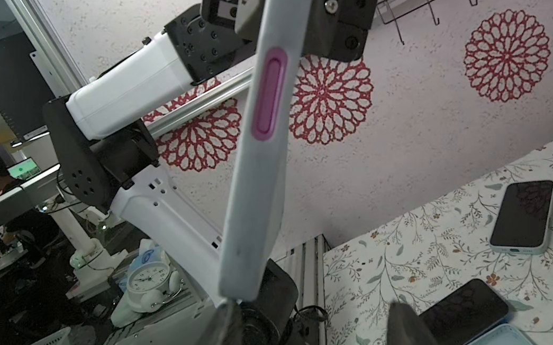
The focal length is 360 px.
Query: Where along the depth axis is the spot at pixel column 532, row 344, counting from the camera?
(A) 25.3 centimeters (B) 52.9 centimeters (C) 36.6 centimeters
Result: C
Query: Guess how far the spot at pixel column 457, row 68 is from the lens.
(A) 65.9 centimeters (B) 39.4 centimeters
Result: A
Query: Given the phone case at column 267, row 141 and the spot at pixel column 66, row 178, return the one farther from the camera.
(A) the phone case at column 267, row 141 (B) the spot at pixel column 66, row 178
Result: B
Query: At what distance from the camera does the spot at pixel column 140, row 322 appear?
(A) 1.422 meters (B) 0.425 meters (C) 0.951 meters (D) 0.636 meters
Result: C
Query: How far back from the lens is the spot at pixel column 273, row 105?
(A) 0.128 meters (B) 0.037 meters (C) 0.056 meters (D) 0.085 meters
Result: D
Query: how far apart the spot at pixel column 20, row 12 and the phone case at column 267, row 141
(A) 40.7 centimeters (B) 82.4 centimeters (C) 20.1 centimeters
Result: B
